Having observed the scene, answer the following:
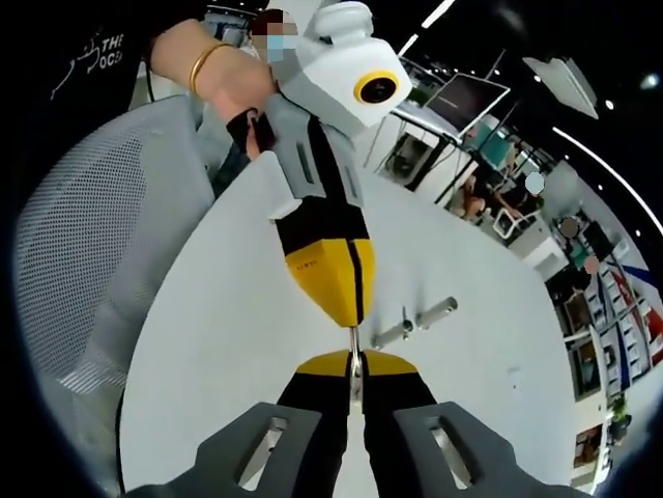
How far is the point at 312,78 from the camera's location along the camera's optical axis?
0.275 ft

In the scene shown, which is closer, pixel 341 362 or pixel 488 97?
pixel 341 362

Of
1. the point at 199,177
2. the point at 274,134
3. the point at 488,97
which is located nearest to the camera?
the point at 274,134

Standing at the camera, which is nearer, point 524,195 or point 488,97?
point 488,97

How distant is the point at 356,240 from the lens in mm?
126

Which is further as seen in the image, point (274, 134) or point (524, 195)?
point (524, 195)

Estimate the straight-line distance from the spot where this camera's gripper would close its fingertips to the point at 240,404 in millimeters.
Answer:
129

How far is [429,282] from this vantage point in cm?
35.4

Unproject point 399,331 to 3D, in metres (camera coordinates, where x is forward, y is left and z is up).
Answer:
(0.204, -0.054, -0.078)

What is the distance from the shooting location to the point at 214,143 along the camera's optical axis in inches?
24.12

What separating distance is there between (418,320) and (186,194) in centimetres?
36.7

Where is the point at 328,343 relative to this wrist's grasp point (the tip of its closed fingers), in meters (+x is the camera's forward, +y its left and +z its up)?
(0.100, 0.022, -0.038)

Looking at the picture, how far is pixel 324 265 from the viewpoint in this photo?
0.094 m

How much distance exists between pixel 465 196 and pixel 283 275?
2.302 metres

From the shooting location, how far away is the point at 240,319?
0.202 m

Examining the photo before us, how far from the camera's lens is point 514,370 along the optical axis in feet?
0.985

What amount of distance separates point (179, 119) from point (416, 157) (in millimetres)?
2378

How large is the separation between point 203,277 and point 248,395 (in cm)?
13.6

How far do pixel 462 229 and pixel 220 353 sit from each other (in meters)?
0.605

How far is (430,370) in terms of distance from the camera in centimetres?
24.7

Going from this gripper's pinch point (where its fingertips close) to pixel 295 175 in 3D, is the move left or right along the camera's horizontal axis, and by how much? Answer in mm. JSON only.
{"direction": "left", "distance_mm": 26}

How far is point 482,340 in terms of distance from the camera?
0.318 metres

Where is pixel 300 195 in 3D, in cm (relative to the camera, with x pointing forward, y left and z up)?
(9.2, 1.9, 2.5)

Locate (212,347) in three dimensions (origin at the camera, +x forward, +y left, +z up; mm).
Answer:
(171, 129, -92)

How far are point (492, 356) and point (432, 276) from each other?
19.9cm

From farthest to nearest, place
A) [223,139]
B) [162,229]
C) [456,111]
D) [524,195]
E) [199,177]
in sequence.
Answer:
[524,195] → [223,139] → [456,111] → [199,177] → [162,229]

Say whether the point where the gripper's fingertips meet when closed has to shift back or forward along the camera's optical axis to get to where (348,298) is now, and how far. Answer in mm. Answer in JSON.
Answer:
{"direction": "back", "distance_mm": 26}
